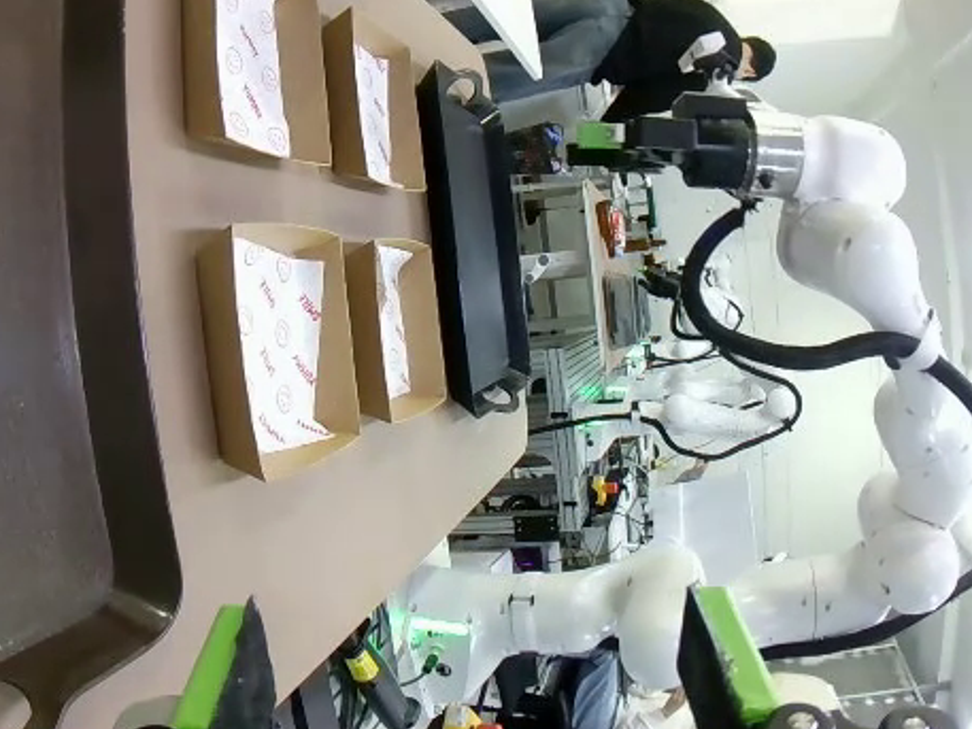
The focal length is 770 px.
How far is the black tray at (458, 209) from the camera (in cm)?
94.2
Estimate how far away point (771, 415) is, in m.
2.46
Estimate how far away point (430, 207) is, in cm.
78.9
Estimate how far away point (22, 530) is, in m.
0.28
